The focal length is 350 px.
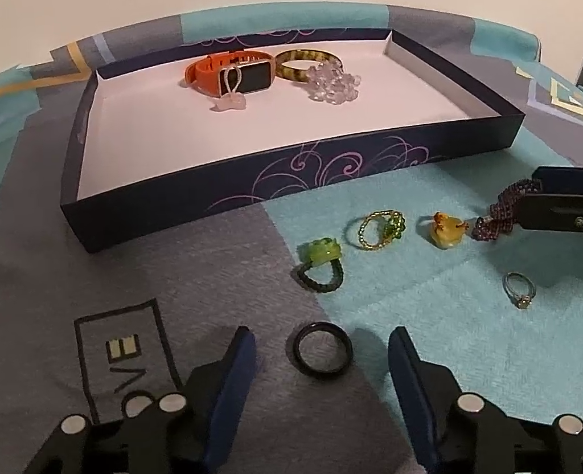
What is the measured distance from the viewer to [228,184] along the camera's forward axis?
0.161 metres

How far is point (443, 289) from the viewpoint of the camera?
14.6cm

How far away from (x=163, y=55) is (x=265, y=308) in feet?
0.808

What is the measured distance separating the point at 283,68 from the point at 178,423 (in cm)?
27.3

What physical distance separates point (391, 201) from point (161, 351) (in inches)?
5.34

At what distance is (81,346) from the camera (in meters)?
0.122

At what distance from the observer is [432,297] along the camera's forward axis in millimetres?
143

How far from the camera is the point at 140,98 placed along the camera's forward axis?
0.254 metres

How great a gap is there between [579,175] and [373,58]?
0.788 ft

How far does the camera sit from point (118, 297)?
13.9cm

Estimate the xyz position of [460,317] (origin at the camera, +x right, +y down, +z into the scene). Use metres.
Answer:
(0.073, 0.035, 0.136)

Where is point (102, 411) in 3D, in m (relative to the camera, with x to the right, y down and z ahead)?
(-0.072, 0.064, 0.105)

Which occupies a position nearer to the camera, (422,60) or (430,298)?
(430,298)

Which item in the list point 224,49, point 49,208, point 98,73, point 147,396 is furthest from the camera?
point 224,49

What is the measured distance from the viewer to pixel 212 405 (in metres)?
0.077

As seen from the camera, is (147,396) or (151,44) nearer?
(147,396)

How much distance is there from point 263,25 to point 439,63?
19.2cm

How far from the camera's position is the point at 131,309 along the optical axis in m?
0.136

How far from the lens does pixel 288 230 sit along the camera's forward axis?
16.7 centimetres

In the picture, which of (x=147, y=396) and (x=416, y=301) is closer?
(x=147, y=396)

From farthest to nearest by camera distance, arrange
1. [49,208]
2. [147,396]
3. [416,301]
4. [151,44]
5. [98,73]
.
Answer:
[151,44]
[98,73]
[49,208]
[416,301]
[147,396]

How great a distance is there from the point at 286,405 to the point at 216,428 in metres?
0.045

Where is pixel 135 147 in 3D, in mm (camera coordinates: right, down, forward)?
(-102, -58, 208)
